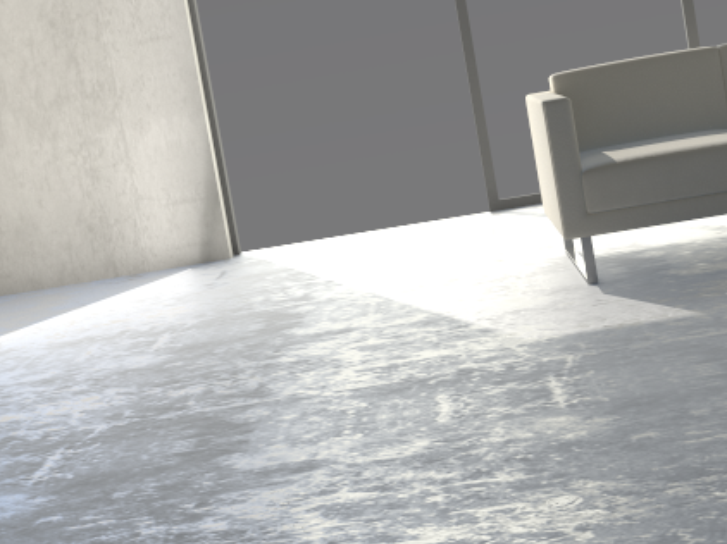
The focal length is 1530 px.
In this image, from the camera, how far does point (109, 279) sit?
23.9 feet

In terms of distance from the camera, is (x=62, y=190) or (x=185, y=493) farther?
(x=62, y=190)

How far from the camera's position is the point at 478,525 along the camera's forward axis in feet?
8.63

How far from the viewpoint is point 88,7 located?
282 inches

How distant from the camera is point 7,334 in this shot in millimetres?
5956

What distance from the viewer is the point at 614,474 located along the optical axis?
281 cm

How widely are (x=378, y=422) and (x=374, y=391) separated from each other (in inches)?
13.2

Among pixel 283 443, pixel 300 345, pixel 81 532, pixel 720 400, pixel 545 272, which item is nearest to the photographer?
pixel 81 532

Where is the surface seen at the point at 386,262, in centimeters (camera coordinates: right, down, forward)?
(9, -4, 621)

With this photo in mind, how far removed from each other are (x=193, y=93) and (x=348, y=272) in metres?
1.58

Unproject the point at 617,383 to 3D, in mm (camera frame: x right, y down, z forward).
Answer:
(565, 247, 3499)

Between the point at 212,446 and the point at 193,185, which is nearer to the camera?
the point at 212,446

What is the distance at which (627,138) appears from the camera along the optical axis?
5377 millimetres

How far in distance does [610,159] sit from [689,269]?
418mm

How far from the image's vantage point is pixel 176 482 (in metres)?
3.24

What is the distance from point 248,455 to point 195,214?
4.00m

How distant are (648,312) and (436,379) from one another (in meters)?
0.74

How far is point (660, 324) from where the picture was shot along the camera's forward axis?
407cm

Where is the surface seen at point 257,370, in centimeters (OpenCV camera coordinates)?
(-30, 28, 434)

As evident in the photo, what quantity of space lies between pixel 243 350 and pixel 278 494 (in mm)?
1722

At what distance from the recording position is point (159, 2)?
281 inches

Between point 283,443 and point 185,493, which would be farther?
point 283,443

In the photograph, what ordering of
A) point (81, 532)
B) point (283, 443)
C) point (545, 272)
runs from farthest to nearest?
point (545, 272)
point (283, 443)
point (81, 532)
